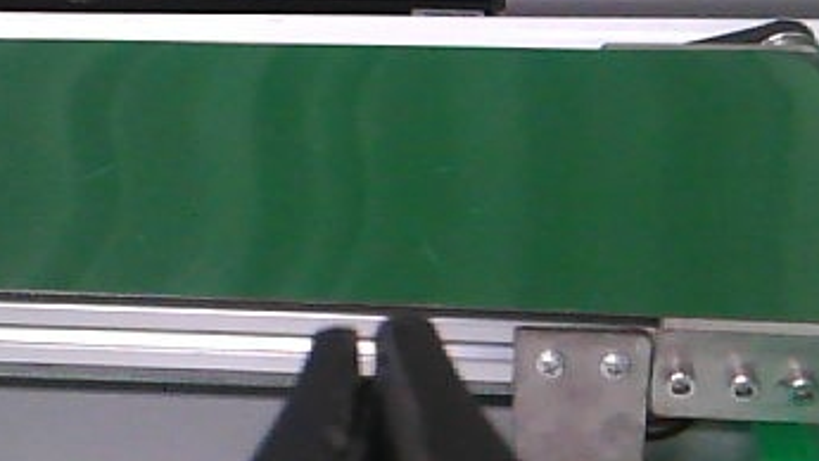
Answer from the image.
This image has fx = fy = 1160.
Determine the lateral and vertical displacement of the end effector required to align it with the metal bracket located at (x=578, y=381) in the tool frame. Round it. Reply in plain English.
You'd move 0.05 m to the right and 0.09 m down.
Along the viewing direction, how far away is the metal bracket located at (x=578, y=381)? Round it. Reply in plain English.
Maybe 0.28 m.
